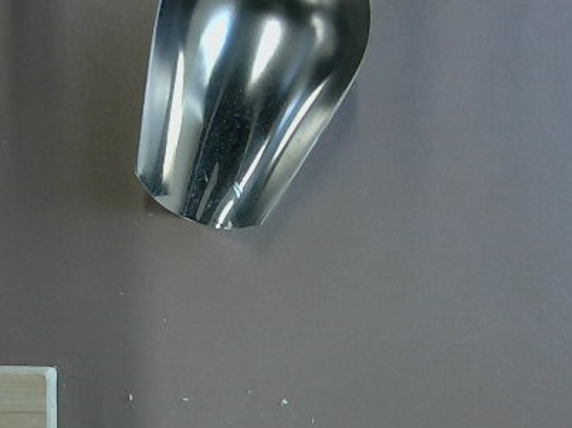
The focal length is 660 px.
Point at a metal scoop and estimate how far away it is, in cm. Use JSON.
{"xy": [263, 24], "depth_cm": 31.3}
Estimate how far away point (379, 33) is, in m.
0.337
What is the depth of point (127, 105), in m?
0.345
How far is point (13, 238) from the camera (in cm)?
35.0
